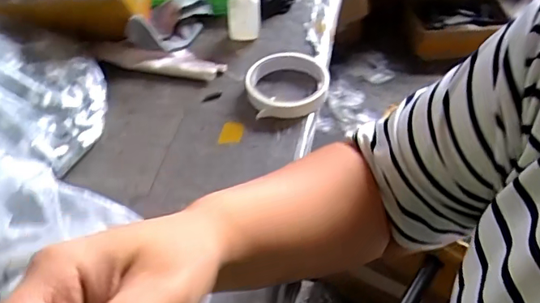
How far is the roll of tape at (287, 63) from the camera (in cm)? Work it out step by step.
Endpoints: (244, 85), (329, 85)
Real span ≈ 9.1 cm
Span in the image = 329 − 244 = 85 px
Focal length ≈ 500 px
Depth = focal length × real span / span in the image = 500 × 9.1 / 85 = 53.5 cm
